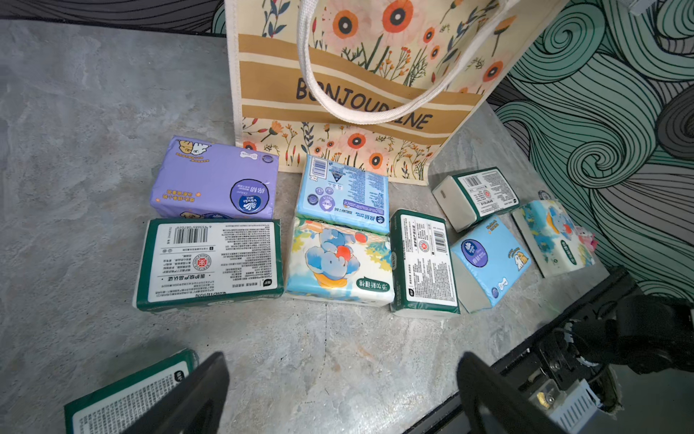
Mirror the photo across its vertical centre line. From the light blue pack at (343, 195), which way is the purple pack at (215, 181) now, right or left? right
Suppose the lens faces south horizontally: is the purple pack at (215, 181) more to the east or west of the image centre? east
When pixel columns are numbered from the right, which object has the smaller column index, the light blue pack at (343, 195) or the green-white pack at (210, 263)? the light blue pack
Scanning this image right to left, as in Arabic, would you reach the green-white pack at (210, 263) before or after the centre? after
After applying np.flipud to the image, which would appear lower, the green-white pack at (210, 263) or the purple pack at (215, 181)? the purple pack
